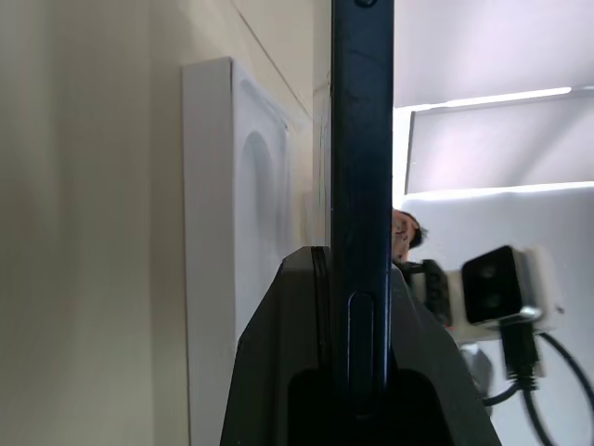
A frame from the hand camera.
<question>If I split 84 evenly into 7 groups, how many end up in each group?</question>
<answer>Each group gets 12, since 84 divided by 7 is 12.</answer>
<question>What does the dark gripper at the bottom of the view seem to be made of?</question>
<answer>Probably black plastic</answer>
<question>Taking the spot at pixel (x=362, y=140) as the closer one, how much farther is the point at (x=166, y=60)? A rough figure will do.</question>
<answer>8 centimetres</answer>
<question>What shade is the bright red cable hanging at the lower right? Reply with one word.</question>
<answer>Black</answer>
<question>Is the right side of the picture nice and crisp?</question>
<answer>No, the objects on the right look blurry and out of focus.</answer>
<question>quick check: the point at (x=54, y=119) or the point at (x=176, y=396) closer to cam?</question>
<answer>the point at (x=54, y=119)</answer>
